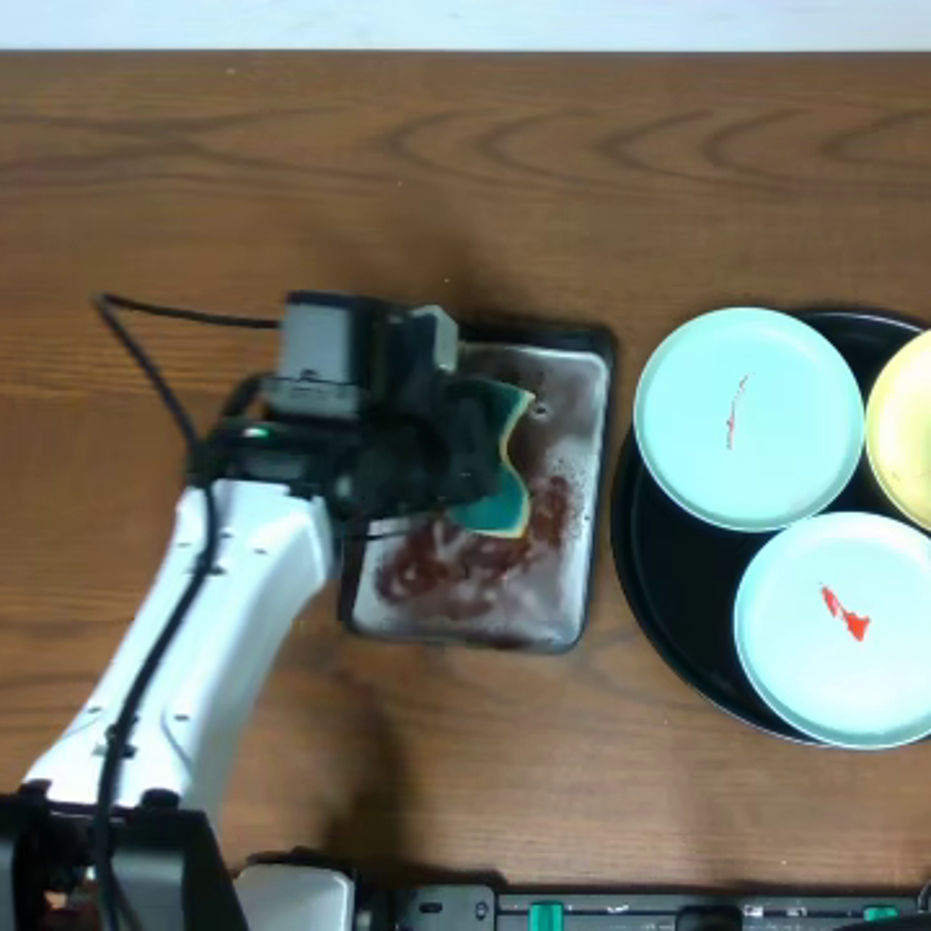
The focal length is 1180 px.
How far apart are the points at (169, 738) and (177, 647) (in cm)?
4.5
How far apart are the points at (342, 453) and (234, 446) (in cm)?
5.3
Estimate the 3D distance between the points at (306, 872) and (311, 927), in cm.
5.1
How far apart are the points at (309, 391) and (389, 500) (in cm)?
9.5
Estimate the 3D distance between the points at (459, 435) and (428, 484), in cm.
3.8
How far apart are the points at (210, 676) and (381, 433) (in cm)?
23.3
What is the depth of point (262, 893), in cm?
59.8
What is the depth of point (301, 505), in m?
0.55
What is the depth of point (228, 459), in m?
0.57
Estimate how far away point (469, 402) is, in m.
0.73
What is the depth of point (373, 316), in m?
0.65
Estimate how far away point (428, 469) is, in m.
0.72
